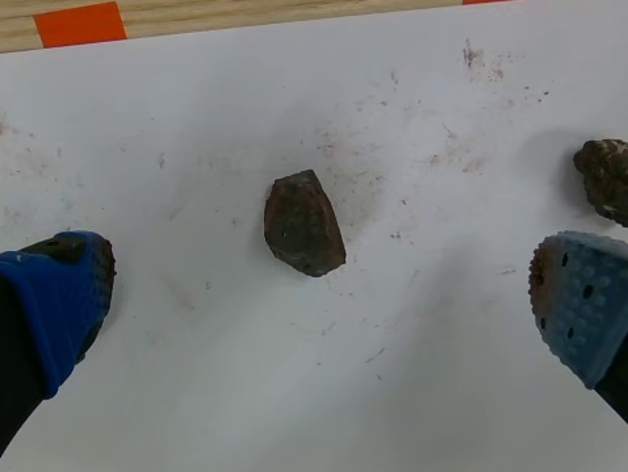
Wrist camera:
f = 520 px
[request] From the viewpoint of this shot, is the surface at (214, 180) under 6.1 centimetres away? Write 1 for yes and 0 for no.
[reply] 0
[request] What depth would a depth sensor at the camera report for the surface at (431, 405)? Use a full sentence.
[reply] The camera is separated from the surface at (431, 405) by 17.7 centimetres.
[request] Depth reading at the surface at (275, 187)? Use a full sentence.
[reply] The surface at (275, 187) lies at roughly 13.6 centimetres from the camera.
